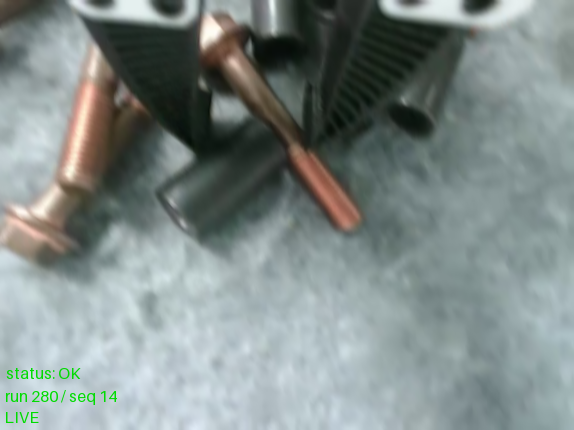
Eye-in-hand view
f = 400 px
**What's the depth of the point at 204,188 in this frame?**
105 mm

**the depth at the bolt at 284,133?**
119 mm

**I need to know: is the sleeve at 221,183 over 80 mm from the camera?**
yes

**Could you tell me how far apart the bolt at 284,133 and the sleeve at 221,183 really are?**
26 mm

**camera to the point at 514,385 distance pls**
120 mm

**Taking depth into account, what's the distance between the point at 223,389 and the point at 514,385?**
85 mm

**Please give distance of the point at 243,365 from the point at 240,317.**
12 mm

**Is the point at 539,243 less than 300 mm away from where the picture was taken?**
yes

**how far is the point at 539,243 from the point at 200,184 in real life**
110 mm

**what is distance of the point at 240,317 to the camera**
110 mm

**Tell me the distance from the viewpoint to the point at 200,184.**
105 mm

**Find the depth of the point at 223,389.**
106 mm

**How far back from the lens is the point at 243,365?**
108 mm

